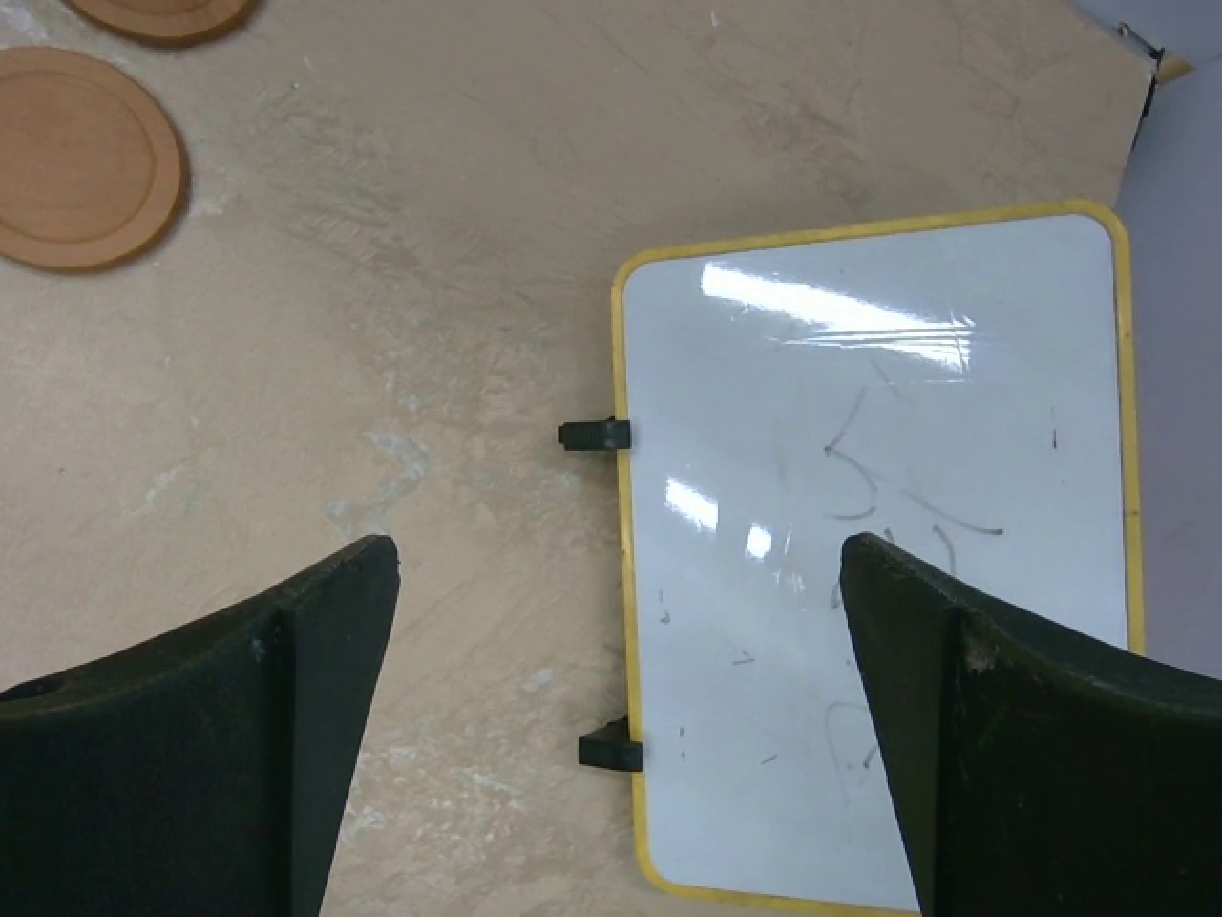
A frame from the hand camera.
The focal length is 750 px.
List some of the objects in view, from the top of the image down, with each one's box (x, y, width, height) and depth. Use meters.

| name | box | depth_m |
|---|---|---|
| round wooden coaster | [0, 48, 185, 221] | 0.305 |
| whiteboard with yellow frame | [613, 203, 531, 714] | 0.308 |
| black plastic clip | [558, 416, 74, 35] | 0.336 |
| black plastic clip | [579, 716, 64, 56] | 0.341 |

